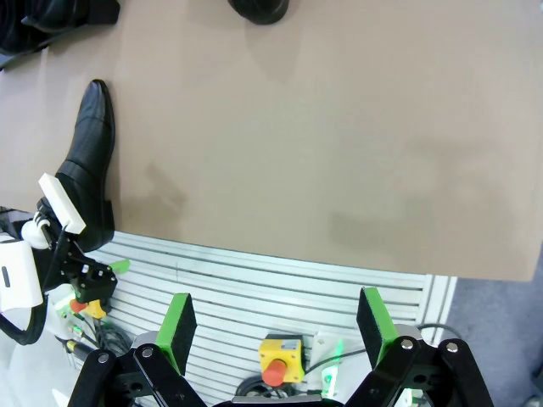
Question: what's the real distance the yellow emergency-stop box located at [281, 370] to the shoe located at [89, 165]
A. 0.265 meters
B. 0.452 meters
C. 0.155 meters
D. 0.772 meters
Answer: B.

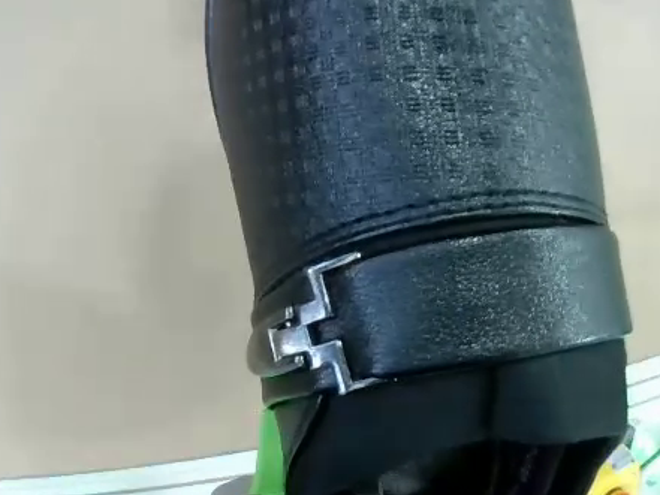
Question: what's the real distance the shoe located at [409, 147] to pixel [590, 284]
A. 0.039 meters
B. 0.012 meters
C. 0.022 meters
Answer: A.

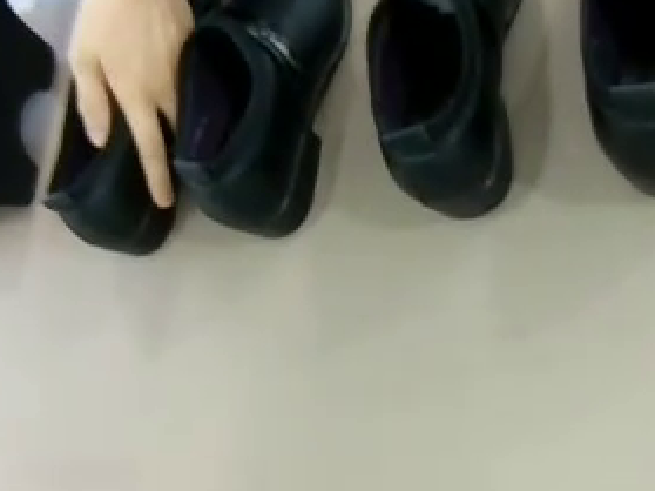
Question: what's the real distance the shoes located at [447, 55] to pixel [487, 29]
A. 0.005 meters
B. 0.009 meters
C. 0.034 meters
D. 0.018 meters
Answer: C.

